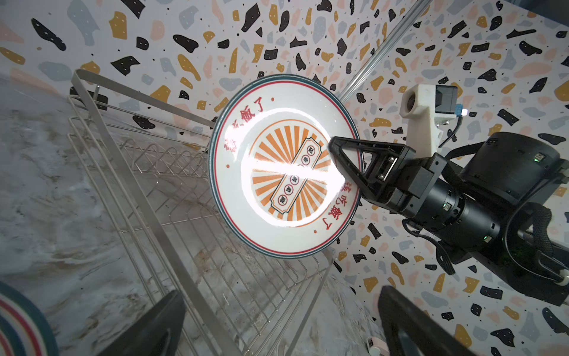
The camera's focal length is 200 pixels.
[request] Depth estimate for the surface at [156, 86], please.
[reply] 0.460 m.
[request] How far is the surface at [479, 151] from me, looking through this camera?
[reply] 0.232 m.
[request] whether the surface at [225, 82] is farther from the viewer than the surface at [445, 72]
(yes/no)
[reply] No.
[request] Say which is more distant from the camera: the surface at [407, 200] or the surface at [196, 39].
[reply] The surface at [196, 39].
